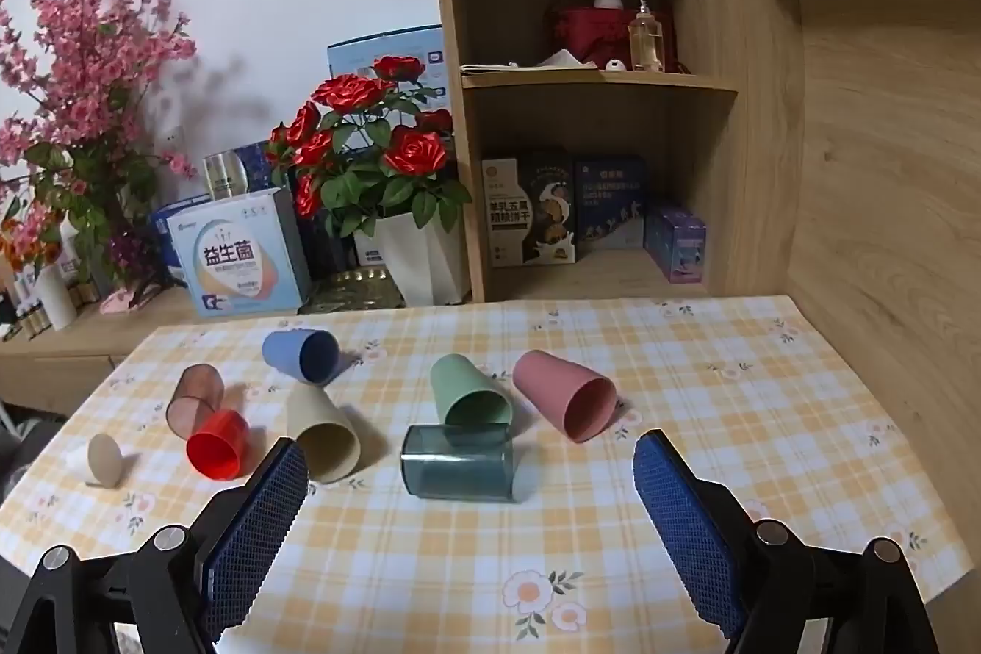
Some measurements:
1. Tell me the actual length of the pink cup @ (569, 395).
12 cm
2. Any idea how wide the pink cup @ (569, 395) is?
6 cm
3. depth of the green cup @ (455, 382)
46 cm
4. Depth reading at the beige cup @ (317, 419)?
41 cm
